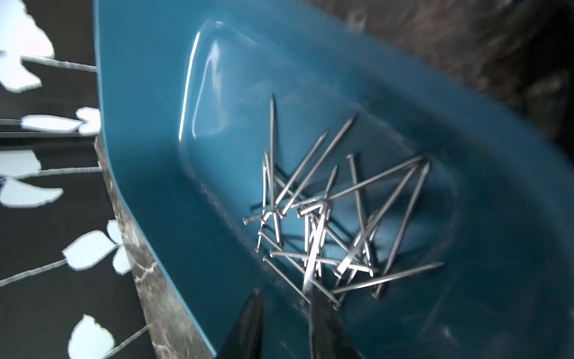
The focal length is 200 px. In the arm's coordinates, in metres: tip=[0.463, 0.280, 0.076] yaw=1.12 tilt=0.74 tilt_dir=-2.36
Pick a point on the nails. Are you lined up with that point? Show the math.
Nails: at (325, 217)
Where the gripper would land, going straight down: (334, 253)
Gap right in the picture ≈ -0.008 m
Gap up in the picture ≈ 0.022 m
Picture right, in the arm's axes = (cos(yaw), sin(yaw)) = (cos(1.12), sin(1.12)) = (0.436, 0.900)
Picture up, in the arm's axes = (-sin(yaw), cos(yaw)) = (-0.900, 0.436)
Move = gap right × picture right + gap up × picture up = -0.008 × (0.436, 0.900) + 0.022 × (-0.900, 0.436) = (-0.023, 0.002) m
Target = tip + move = (0.463, 0.280) + (-0.023, 0.002) = (0.440, 0.282) m
Distance to move = √((-0.023)² + 0.002²) = 0.023 m
Lined up (within 0.02 m)? 0.023 ≥ 0.02, so no
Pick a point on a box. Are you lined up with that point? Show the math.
Box: at (148, 131)
Where the gripper would land, going straight down: (334, 253)
Gap right in the picture ≈ -0.168 m
Gap up in the picture ≈ 0.071 m
Picture right, in the arm's axes = (cos(yaw), sin(yaw)) = (cos(1.12), sin(1.12)) = (0.436, 0.900)
Picture up, in the arm's axes = (-sin(yaw), cos(yaw)) = (-0.900, 0.436)
Move = gap right × picture right + gap up × picture up = -0.168 × (0.436, 0.900) + 0.071 × (-0.900, 0.436) = (-0.137, -0.120) m
Target = tip + move = (0.463, 0.280) + (-0.137, -0.120) = (0.326, 0.160) m
Distance to move = √((-0.137)² + (-0.120)²) = 0.182 m
Lined up (within 0.02 m)? 0.182 ≥ 0.02, so no
